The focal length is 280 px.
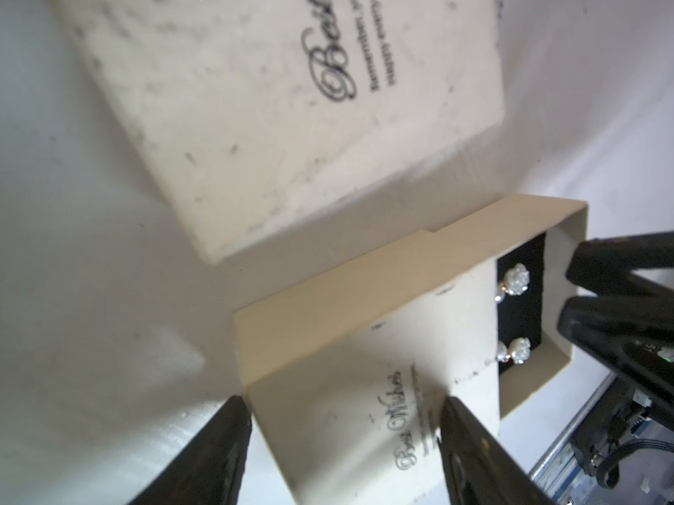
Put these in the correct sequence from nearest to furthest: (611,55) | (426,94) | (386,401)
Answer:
(426,94) < (386,401) < (611,55)

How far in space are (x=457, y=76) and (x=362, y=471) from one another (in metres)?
0.10

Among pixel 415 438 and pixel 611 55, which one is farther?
pixel 611 55

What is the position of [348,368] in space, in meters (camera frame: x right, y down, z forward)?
(0.003, 0.029, 0.075)

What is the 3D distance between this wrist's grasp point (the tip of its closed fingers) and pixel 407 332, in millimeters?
38

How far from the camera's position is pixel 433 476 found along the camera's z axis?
10.2 centimetres

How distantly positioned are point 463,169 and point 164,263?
0.353 feet

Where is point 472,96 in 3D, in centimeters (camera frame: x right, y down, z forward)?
(3.1, -3.4, 6.4)

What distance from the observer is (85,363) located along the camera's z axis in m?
0.08

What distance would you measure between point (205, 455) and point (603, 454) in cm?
34.1

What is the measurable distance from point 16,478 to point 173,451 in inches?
1.48

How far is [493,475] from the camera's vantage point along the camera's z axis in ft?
0.20

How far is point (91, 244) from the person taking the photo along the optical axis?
7.1 centimetres

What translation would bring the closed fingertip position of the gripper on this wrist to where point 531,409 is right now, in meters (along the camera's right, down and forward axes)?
(0.131, 0.051, 0.095)

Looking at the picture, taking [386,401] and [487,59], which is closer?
[487,59]

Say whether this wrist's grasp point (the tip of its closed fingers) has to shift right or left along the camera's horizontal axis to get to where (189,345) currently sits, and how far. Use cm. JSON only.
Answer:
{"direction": "left", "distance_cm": 4.8}

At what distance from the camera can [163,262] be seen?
0.08 meters

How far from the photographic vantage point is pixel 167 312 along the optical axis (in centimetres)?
8.3

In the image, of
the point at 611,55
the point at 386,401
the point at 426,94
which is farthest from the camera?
the point at 611,55

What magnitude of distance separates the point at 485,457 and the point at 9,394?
0.392ft

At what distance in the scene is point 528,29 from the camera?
0.10m

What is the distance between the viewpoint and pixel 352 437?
82 mm

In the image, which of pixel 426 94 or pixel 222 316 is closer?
pixel 426 94

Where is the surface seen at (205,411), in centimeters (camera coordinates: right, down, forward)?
(-4.4, 5.0, 9.6)

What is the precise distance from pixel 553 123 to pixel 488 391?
0.365 feet

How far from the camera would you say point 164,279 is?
80 mm

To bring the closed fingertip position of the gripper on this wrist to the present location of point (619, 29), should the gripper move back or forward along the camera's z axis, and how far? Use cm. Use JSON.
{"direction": "forward", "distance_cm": 2.7}
